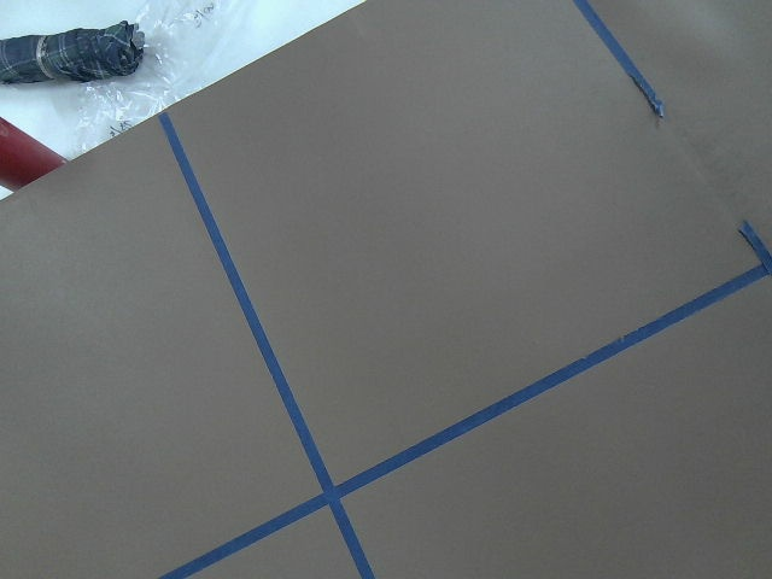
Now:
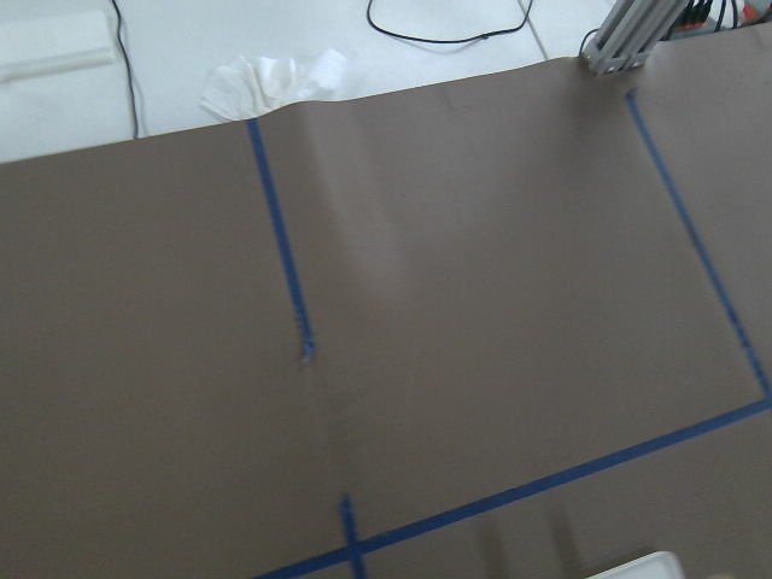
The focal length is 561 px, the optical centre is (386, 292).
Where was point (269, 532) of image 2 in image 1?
[671, 268]
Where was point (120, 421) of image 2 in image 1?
[506, 206]
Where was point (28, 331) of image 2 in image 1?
[402, 154]
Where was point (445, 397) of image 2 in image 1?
out of view
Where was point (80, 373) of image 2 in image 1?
[458, 176]
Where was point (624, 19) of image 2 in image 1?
out of view
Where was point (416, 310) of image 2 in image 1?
[746, 48]
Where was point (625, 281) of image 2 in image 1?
out of view
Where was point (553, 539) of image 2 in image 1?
out of view
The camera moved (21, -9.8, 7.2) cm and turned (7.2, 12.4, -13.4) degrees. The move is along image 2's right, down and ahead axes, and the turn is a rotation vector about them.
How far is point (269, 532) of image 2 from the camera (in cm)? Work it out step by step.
In image 1: (671, 268)
Lens distortion: small
Corrected for the turn = (671, 268) rotated by (-7.2, -12.4, 13.4) degrees = (524, 386)
Disparity in x = 524 - 269 = 255 px
Pixels from centre = 524 - 386 = 138 px
Depth = (focal length · move right - pixels from centre · move ahead) / disparity = (561 · 21 - 138 · 7.2) / 255 = (11781 - 993.6) / 255 = 10787.4 / 255 = 42.3 cm
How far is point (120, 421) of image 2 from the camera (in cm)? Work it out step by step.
In image 1: (506, 206)
Lens distortion: small
Corrected for the turn = (506, 206) rotated by (-7.2, -12.4, 13.4) degrees = (391, 293)
Disparity in x = 391 - 120 = 271 px
Pixels from centre = 391 - 386 = 5 px
Depth = (focal length · move right - pixels from centre · move ahead) / disparity = (561 · 21 - 5 · 7.2) / 271 = (11781 - 36) / 271 = 11745 / 271 = 43.3 cm
